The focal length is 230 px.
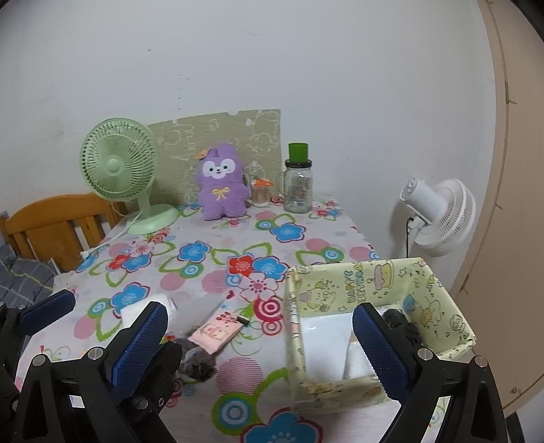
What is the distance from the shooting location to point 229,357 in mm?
262

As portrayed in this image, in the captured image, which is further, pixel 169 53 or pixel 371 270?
pixel 169 53

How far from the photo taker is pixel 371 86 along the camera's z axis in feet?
2.054

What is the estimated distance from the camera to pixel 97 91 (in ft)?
1.704

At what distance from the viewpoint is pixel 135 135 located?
44.0 centimetres

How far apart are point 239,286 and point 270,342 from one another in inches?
5.06

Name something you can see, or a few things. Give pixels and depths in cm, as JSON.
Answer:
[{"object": "purple plush toy", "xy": [221, 182], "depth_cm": 60.8}, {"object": "floral-clothed counter", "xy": [201, 282], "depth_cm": 39.7}, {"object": "yellow patterned fabric box", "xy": [340, 293], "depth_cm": 28.6}, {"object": "green lid", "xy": [298, 152], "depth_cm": 57.8}, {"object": "green desk fan", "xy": [121, 166], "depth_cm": 44.6}]

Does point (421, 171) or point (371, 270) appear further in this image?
point (421, 171)

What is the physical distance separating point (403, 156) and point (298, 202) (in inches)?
18.82

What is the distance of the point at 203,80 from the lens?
1.909 ft

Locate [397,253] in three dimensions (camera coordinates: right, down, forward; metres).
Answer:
(0.578, 0.136, 0.938)

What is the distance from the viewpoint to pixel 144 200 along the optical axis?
0.596 meters

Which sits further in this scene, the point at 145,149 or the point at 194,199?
the point at 194,199

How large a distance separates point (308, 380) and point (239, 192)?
53.2 centimetres

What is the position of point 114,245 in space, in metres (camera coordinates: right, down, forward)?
(-0.426, 0.059, 0.518)

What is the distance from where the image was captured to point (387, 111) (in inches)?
26.21

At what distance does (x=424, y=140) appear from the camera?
714 millimetres

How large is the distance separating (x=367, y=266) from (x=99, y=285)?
0.507 meters
